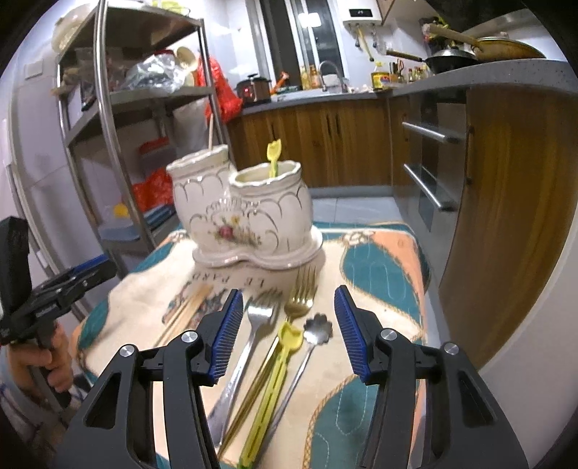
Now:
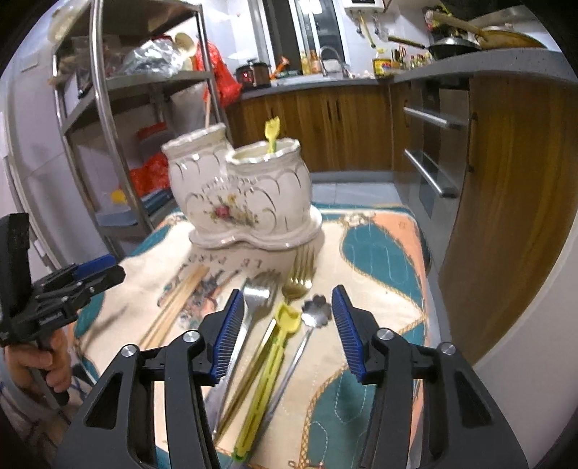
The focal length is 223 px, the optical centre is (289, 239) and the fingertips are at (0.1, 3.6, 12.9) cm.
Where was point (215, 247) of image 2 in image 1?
[218, 266]
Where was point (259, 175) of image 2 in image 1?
[262, 198]
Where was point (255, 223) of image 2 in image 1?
[258, 243]
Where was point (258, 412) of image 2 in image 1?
[262, 425]
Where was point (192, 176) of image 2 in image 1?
[196, 197]
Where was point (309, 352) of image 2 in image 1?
[310, 368]
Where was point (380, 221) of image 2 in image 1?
[379, 239]
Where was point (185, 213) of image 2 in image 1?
[189, 232]
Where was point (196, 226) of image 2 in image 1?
[199, 245]
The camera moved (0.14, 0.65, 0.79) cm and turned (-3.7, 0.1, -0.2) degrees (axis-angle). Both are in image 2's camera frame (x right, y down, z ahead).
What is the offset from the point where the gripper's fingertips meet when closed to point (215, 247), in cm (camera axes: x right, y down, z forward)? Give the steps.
In image 1: (218, 266)
Lens distortion: small
Corrected for the turn = (218, 266) rotated by (3.7, -0.1, 0.2) degrees = (218, 251)
Shift in y = 251 - 247 = 4 px, too small to triangulate
Estimated depth: about 26.9 cm
Right of the camera: about -9.3 cm
Down from the camera: about 1.1 cm
Offset = (right, down, depth) - fingertips = (-9.3, 1.1, 26.9) - (0.1, 3.6, 12.9) = (-9.4, -2.5, 14.0) cm
Between the fingers? no
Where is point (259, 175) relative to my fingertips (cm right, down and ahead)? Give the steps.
In image 1: (262, 198)
Lens distortion: small
Corrected for the turn = (262, 198) rotated by (3.7, -0.1, 0.2) degrees = (261, 183)
Shift in y = 183 - 175 = 8 px, too small to triangulate
Estimated depth: about 20.3 cm
Right of the camera: about -2.8 cm
Down from the camera: about -6.0 cm
Offset = (right, down, depth) - fingertips = (-2.8, -6.0, 20.3) - (0.1, 3.6, 12.9) = (-2.9, -9.6, 7.4) cm
Between the fingers? no
